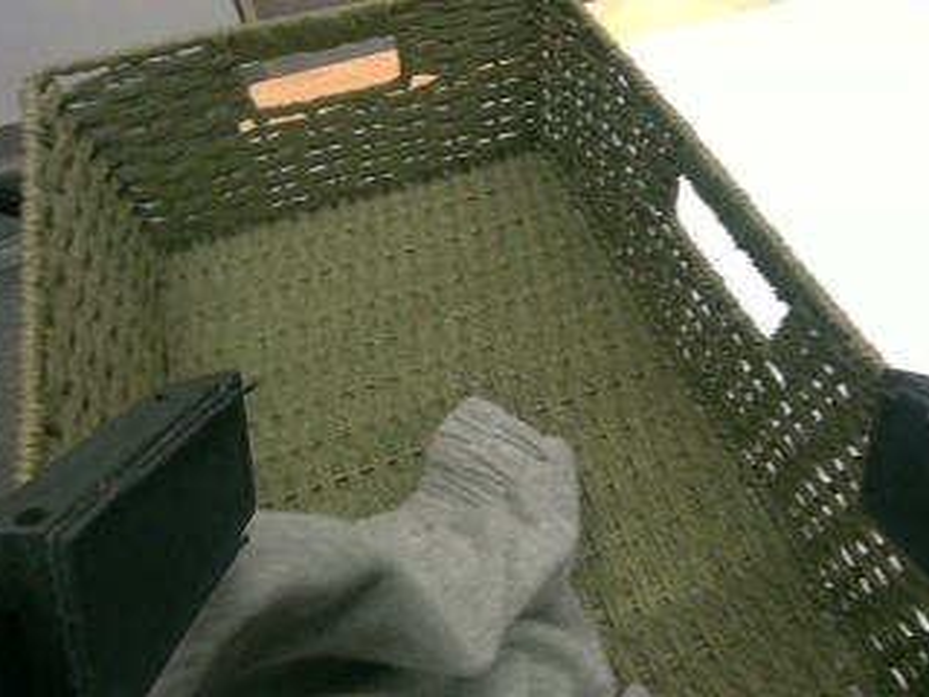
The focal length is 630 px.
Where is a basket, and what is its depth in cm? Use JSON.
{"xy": [367, 274], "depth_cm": 36.4}
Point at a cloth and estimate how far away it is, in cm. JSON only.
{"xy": [425, 579], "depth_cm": 18.2}
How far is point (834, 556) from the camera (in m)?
0.247
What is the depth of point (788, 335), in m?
0.231
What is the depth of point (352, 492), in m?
0.295
